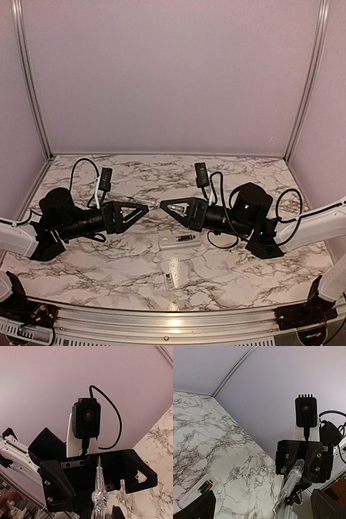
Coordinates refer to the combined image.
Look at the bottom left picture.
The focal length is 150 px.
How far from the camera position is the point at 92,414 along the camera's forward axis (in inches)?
7.96

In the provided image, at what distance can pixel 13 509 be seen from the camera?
3.781 feet

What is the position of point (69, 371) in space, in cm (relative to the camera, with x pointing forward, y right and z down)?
(64.7, -7.8, -27.3)

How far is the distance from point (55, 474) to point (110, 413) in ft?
1.873

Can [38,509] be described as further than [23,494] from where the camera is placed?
Yes

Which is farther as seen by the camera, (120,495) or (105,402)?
(105,402)

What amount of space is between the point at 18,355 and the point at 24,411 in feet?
0.907

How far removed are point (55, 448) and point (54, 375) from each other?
1.572 feet

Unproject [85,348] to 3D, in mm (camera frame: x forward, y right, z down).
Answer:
(633, -10, -387)

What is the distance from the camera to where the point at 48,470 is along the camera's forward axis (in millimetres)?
162

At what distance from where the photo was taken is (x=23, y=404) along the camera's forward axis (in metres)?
0.653

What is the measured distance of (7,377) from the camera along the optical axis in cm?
62.5

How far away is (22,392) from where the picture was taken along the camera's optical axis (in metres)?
0.644

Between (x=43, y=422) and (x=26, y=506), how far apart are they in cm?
90.9

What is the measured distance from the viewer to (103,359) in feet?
2.126

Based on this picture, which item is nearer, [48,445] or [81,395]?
[48,445]

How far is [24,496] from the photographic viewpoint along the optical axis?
2.321 ft

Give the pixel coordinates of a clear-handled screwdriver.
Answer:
[97,505]
